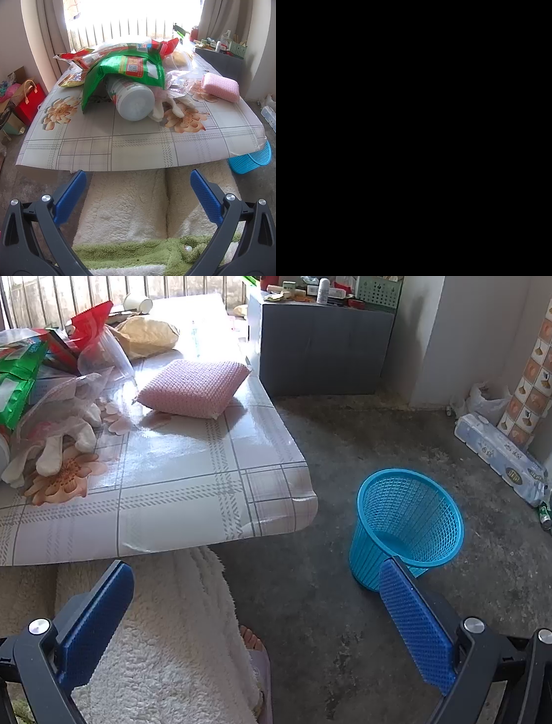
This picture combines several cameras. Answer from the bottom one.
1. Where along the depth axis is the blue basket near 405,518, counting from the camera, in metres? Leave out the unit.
0.744
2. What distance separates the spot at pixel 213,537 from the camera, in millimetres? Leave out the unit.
211
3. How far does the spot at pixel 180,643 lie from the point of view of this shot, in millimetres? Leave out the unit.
207
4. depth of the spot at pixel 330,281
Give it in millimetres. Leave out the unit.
1099
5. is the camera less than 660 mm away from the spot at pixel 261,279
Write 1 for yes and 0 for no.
0
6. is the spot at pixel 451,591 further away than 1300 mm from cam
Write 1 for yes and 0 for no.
0
